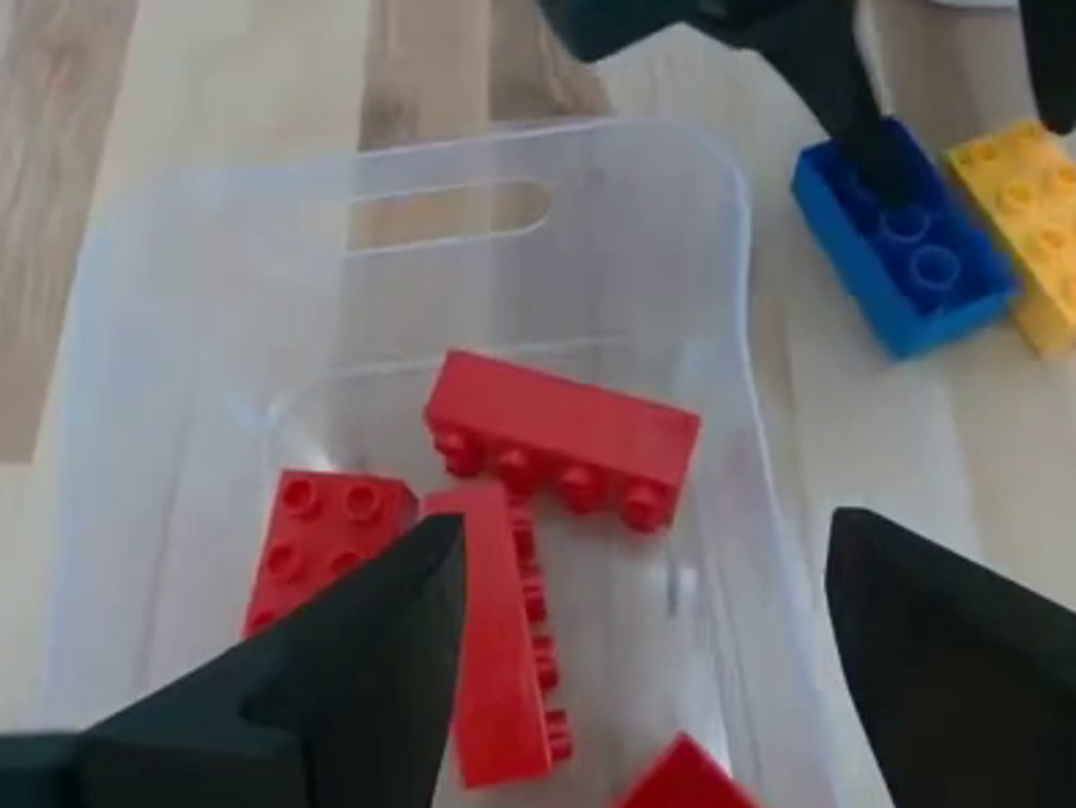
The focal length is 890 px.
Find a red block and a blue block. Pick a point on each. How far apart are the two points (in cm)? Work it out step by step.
Red block: at (532, 425), depth ≈ 21.2 cm
Blue block: at (921, 267), depth ≈ 24.3 cm
Difference across the image ≈ 11.4 cm
Depth difference = 24.3 − 21.2 = 3.1 cm
Distance = √(difference across the image² + depth difference²) = √(11.4² + 3.1²) = 11.8 cm
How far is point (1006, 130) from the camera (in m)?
0.259
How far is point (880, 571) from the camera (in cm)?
9.0
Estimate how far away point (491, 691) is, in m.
0.190
